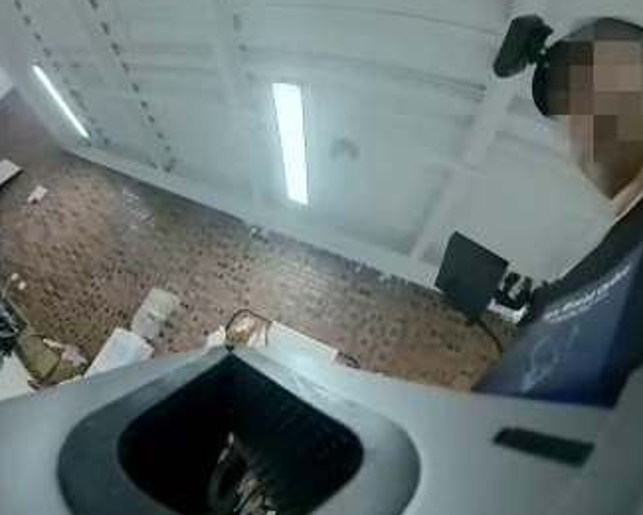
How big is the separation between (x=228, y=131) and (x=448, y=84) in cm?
197.1

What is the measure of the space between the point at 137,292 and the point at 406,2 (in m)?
3.31

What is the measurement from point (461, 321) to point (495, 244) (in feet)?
2.42

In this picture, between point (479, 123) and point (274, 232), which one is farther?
point (274, 232)

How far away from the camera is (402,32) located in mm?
1453

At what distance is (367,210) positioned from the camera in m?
3.04

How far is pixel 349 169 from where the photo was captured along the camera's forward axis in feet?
8.56

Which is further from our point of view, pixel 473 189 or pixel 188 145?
pixel 188 145

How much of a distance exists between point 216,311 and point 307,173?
1.56 m

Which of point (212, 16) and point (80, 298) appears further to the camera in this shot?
point (80, 298)

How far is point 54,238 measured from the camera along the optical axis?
2931 mm

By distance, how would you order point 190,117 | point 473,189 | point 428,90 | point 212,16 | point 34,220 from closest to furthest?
1. point 212,16
2. point 428,90
3. point 473,189
4. point 190,117
5. point 34,220

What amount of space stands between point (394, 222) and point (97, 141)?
4.55m

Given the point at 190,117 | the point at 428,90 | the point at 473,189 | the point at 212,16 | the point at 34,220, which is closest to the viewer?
the point at 212,16

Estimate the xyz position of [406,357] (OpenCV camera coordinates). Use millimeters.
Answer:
(746, 858, 2691)

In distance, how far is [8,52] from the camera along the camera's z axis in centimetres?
189.2

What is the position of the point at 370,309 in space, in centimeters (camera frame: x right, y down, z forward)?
(45.0, 47.3, 285.1)

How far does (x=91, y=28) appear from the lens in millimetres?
1648

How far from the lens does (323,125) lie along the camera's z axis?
2254 mm

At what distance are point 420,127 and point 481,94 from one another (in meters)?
0.47

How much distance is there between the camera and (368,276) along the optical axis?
2983 millimetres

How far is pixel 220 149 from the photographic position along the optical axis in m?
2.94

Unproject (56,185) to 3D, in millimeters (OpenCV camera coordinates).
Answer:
(-3982, -981, 3294)
